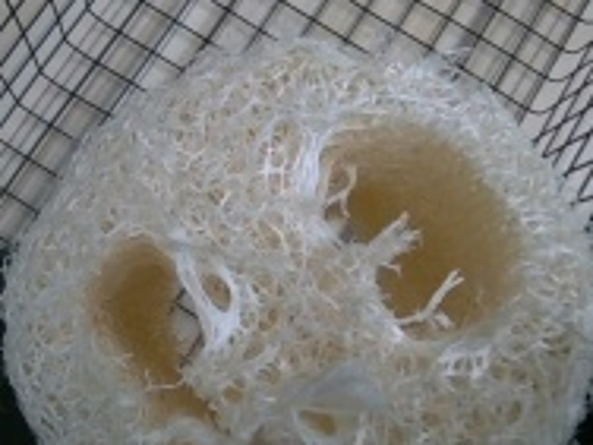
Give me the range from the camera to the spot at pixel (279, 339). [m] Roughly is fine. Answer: Roughly 0.07 metres.
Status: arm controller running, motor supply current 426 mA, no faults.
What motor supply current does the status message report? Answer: 426 mA
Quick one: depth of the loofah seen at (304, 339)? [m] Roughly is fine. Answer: I'd say 0.07 metres.
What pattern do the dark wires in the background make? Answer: They cross each other to form a grid.
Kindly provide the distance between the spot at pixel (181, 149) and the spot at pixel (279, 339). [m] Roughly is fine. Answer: I'd say 0.02 metres.
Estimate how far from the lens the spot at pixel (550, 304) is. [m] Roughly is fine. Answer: Around 0.07 metres.
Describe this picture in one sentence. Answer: A pale, fibrous loofah slice with large holes through it sits close to the camera, in front of a black wire grid.
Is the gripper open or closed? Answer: Can't tell; no gripper is visible.
